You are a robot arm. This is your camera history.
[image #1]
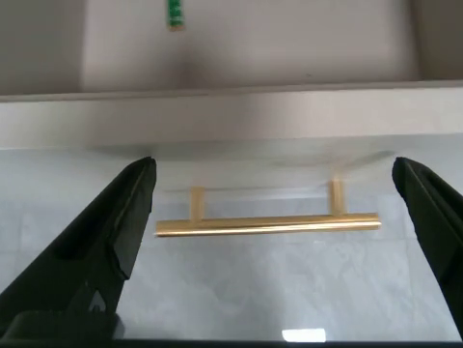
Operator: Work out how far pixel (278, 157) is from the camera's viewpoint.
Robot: 15 cm
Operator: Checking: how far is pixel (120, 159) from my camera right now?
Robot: 14 cm
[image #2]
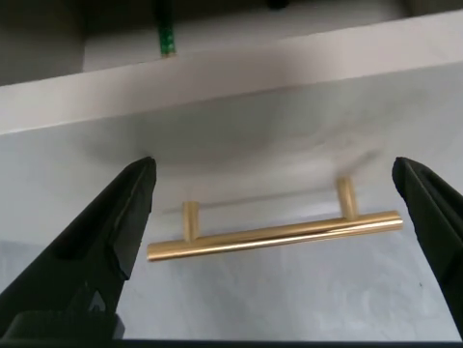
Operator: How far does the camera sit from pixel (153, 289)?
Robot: 65 cm
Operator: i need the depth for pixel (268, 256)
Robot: 63 cm
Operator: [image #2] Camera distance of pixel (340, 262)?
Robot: 60 cm
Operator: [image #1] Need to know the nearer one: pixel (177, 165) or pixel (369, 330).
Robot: pixel (177, 165)
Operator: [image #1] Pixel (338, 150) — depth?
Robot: 13 cm
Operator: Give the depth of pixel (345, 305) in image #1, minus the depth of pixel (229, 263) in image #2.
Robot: -33 cm
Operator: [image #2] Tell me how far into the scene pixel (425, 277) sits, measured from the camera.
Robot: 57 cm
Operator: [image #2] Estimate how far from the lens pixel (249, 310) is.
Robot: 61 cm
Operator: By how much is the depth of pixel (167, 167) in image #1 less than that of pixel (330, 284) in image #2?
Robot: 44 cm
